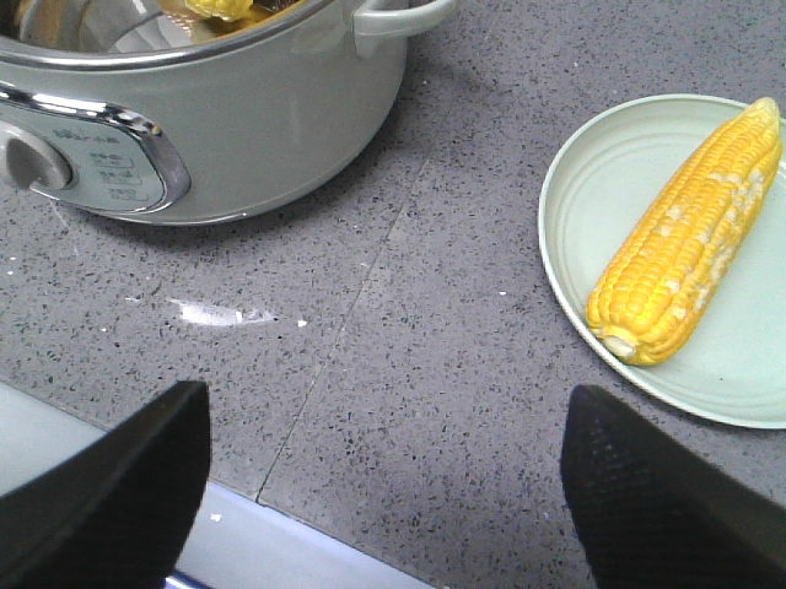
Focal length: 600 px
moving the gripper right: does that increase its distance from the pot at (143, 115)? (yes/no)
Yes.
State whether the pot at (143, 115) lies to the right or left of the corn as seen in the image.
Left.
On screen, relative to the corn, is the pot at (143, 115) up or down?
Up.
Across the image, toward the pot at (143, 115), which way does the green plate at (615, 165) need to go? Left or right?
Left.
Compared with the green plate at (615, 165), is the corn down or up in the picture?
Down.
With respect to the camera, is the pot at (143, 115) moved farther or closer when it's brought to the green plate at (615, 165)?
Farther.
